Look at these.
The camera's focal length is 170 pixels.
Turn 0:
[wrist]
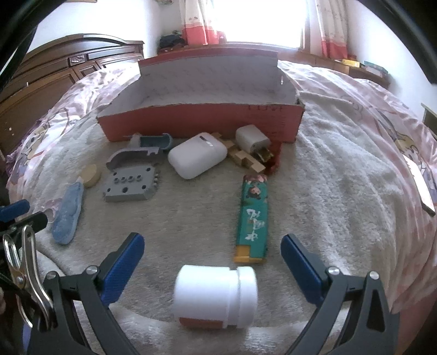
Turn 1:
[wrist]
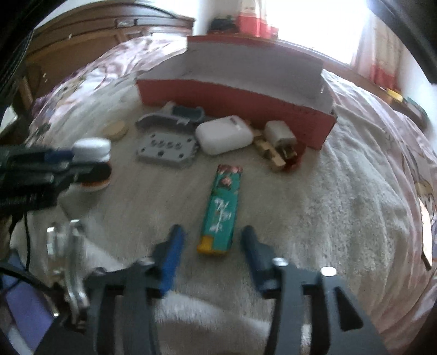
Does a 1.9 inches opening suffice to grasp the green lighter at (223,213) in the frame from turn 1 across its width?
Yes.
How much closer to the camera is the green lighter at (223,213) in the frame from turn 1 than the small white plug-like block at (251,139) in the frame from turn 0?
1.3 inches.
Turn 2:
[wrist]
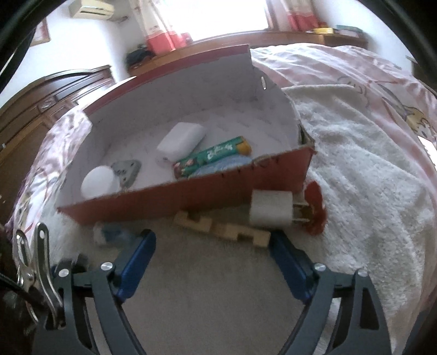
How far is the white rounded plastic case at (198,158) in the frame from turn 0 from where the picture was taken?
6.1 inches.
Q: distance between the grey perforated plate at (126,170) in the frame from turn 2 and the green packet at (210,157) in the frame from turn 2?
4.4 inches.
